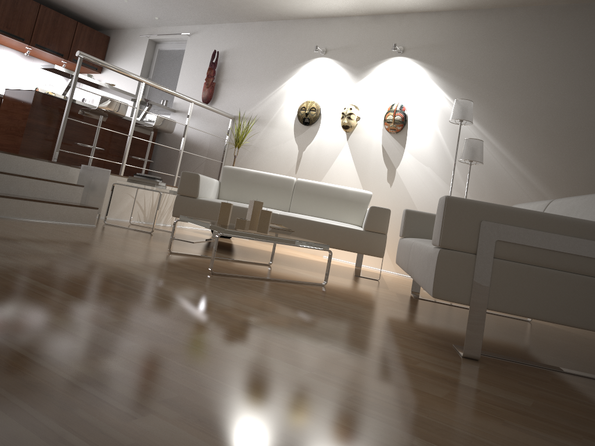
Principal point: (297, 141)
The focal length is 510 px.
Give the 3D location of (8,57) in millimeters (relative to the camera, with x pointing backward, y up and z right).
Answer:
(-7658, 1263, -4351)

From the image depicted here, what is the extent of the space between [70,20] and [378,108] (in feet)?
16.7

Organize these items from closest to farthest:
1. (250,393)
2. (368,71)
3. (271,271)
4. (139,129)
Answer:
(250,393)
(271,271)
(368,71)
(139,129)

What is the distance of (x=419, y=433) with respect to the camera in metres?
1.06

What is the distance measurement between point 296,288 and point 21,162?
2.62 m

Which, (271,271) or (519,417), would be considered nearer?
(519,417)

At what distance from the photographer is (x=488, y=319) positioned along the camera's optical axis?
3040 millimetres

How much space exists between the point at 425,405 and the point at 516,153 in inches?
155

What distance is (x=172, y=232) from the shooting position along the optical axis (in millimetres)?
3306

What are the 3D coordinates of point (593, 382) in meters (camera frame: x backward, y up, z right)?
(-1.85, -0.88, 1.08)

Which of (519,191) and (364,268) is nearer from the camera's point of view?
(519,191)

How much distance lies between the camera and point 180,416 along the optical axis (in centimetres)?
92

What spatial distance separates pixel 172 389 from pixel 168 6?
6431 mm

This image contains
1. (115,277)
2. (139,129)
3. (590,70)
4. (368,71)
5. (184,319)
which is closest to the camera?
(184,319)

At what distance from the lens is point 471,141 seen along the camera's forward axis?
432 cm

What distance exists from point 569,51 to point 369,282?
2871 millimetres

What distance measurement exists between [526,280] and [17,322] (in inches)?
65.2

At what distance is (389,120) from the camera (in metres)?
5.41

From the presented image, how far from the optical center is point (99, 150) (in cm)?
644

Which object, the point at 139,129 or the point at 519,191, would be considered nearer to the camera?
the point at 519,191

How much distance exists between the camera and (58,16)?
760 centimetres

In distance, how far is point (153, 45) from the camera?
797cm

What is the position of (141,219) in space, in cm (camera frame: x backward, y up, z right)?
(-546, -84, -167)
